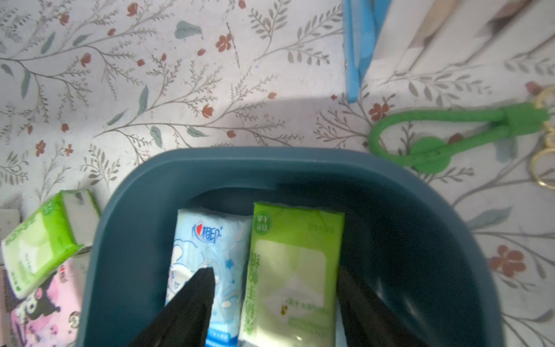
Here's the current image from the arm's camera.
From the end effector fingertips to the green pack at (288, 315) it is 19 millimetres.
Distance from the fingertips to the dark teal storage box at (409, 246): 66 millimetres.
Measured against the claw, the pink pack at (45, 317) lies left.
Moving straight along its axis, the tool tip reaches the level of the pink pack at (45, 317) after 20 millimetres.
In the wrist view, the vertical jog that puts the tool tip in line with the pink pack at (45, 317) is 69 millimetres down.
